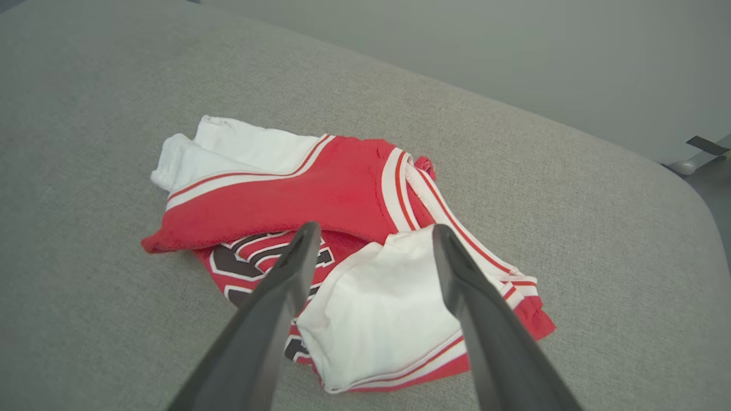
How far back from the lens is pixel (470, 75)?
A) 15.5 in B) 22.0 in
B
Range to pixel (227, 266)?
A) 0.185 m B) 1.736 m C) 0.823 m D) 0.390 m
A
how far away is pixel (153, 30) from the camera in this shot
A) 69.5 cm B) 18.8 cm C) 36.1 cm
C
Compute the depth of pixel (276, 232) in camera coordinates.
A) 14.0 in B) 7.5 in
B
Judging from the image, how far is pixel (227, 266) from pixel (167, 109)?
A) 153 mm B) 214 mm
B
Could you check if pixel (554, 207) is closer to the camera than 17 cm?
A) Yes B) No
B
